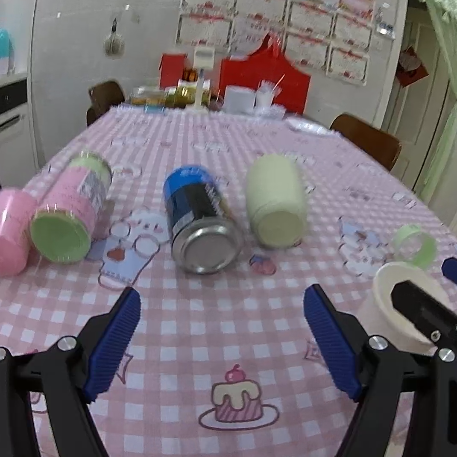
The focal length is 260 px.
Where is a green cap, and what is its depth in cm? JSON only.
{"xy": [69, 215], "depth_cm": 19.9}
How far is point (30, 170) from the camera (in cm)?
123.0
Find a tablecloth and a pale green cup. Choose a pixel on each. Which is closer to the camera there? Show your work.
Tablecloth: at (202, 320), depth ≈ 20.5 cm
Pale green cup: at (276, 206), depth ≈ 25.9 cm
Comparison: 20.5 < 25.9
Answer: tablecloth
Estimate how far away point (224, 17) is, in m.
1.005
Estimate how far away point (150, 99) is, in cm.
83.7
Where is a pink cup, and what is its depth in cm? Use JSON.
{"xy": [5, 236], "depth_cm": 17.6}
